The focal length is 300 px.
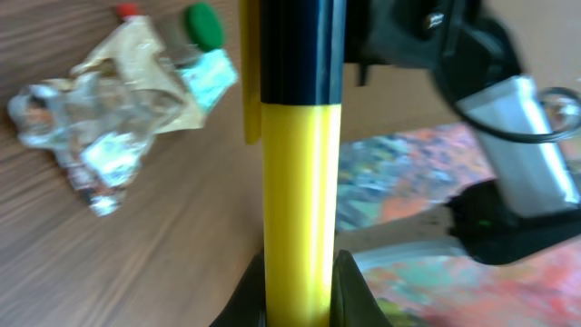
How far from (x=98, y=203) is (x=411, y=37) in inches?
13.08

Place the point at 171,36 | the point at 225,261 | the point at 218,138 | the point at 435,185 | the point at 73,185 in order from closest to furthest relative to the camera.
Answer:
the point at 73,185 < the point at 171,36 < the point at 225,261 < the point at 218,138 < the point at 435,185

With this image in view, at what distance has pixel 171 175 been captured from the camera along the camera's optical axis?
1.373 feet

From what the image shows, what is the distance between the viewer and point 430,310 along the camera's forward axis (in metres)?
1.39

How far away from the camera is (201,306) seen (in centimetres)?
43.0

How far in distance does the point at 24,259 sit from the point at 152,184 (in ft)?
0.50

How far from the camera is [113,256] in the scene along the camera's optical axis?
32.8 cm

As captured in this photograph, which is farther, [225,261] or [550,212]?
[225,261]

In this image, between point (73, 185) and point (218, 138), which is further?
point (218, 138)

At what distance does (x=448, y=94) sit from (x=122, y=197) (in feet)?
1.20

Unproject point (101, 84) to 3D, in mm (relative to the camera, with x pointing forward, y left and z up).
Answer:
(319, 207, 87)

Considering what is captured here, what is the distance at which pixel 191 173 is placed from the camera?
1.485ft

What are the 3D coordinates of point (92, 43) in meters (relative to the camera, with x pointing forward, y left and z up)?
(0.345, 0.236, 0.143)

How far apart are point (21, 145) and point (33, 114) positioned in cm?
3.7

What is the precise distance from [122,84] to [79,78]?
41 millimetres

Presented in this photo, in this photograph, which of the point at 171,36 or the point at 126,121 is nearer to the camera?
the point at 126,121

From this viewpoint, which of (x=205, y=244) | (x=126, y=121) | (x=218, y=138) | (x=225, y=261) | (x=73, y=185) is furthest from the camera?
(x=218, y=138)

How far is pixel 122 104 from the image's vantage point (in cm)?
33.3

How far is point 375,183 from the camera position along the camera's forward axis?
3.570ft

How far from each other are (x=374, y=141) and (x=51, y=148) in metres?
0.94

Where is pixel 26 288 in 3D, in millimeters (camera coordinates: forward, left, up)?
(258, 233, -109)

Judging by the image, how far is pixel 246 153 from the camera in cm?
59.7

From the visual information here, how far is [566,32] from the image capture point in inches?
29.55
